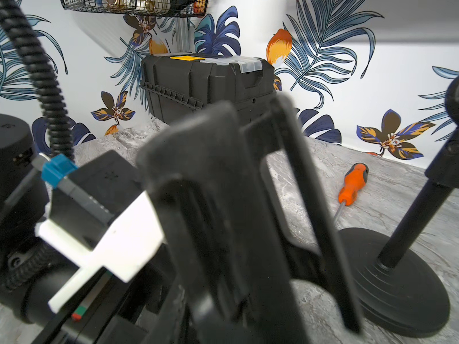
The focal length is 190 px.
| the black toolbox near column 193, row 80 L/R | left |
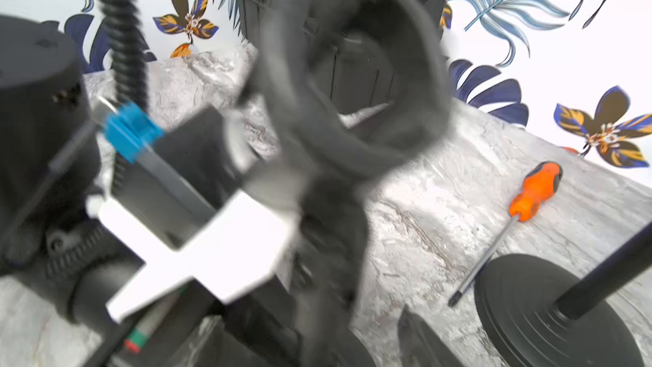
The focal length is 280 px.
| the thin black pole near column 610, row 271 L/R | right |
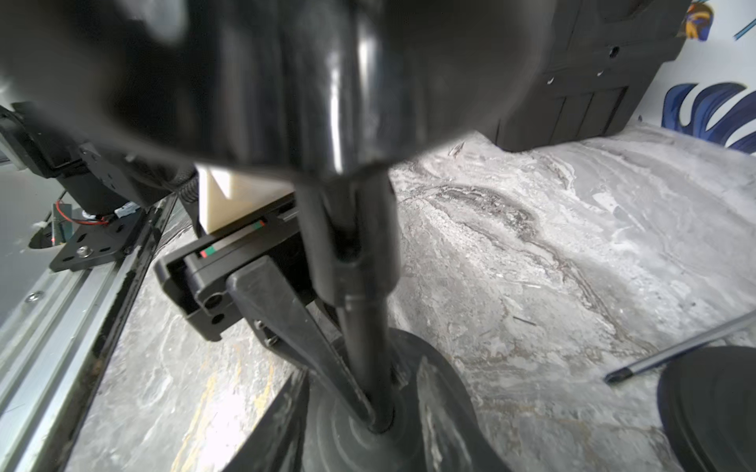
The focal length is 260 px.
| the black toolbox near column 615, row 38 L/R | right |
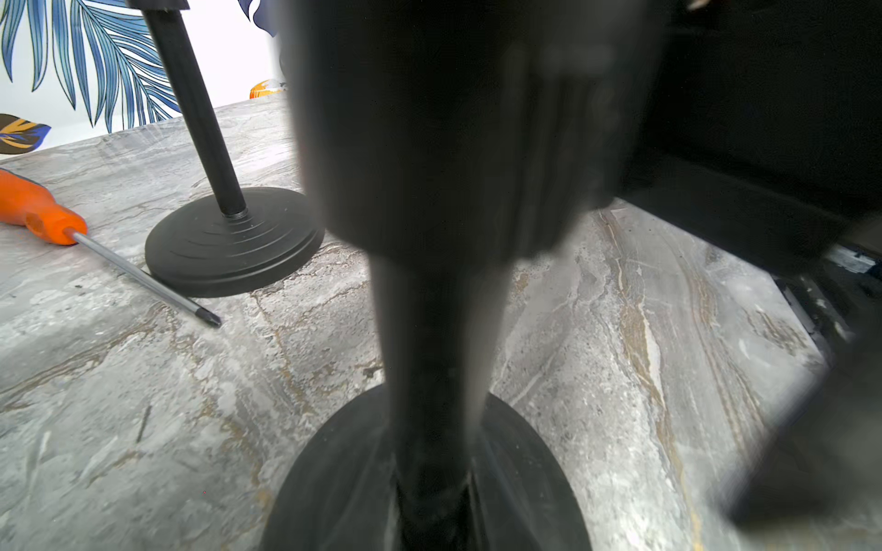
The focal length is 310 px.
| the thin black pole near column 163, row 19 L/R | left |
